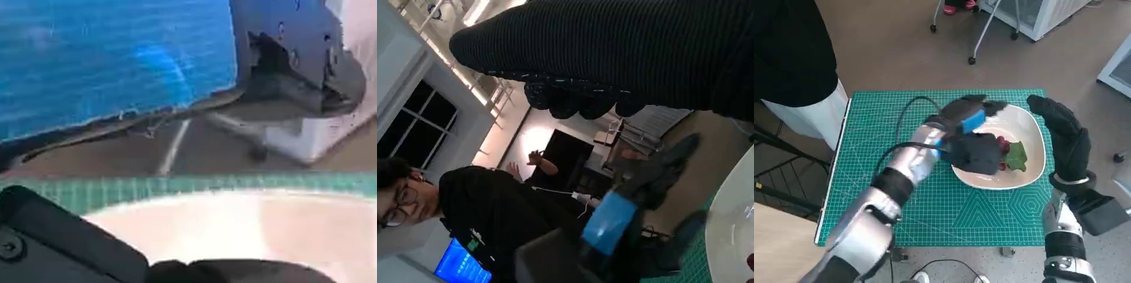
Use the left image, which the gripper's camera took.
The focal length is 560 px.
How much farther off is the spot at pixel (109, 192) than the spot at pixel (345, 218)? (in inches)
Answer:
4.4
I want to know how far the spot at pixel (367, 270) is from the camera. (in inches)
Answer:
11.5
depth from camera for the spot at pixel (202, 248)
(in inches)
Answer:
11.7
Can you tell if the spot at pixel (272, 221) is more than 25 inches away from the camera?
Answer:
no
So how far is the spot at pixel (374, 236) from the spot at pixel (345, 218)? (in inches)
Answer:
0.8
